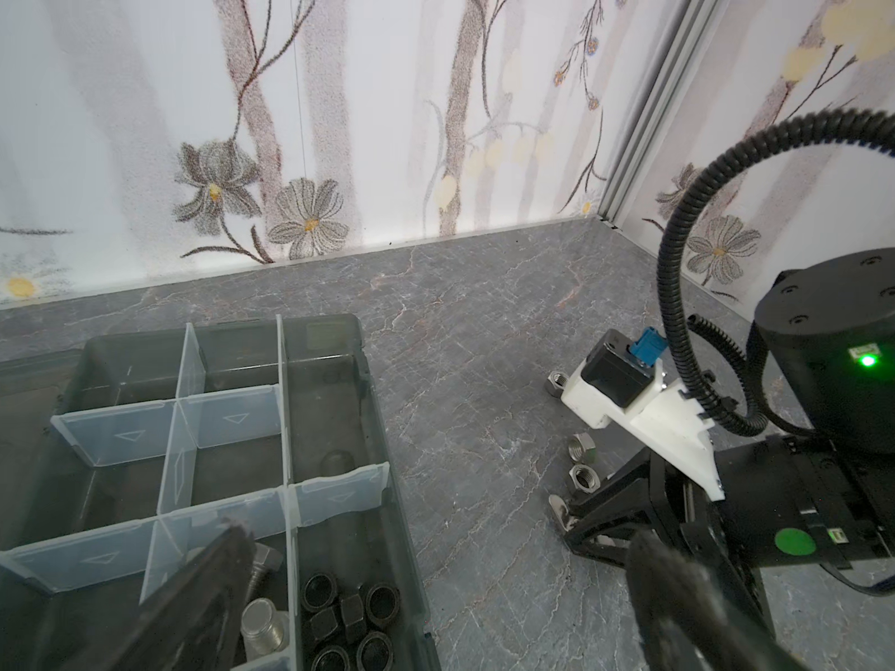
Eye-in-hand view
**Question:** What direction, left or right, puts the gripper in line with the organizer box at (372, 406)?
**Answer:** Aligning the TCP with the organizer box at (372, 406) requires a shift to the left.

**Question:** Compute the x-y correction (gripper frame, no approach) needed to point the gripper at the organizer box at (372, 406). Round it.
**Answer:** To line the gripper up with the organizer box at (372, 406) in its own frame, it should move 5 centimetres to the left and 9 centimetres down.

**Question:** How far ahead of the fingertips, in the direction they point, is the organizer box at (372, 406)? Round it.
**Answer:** Counting only the direction the gripper points, the organizer box at (372, 406) is ahead of the jaw tips by 17 centimetres.

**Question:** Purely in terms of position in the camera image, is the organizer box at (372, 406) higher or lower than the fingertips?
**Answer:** In the camera image, the organizer box at (372, 406) appears higher than the fingertips.

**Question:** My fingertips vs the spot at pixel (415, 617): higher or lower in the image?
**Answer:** The fingertips are higher in the image.

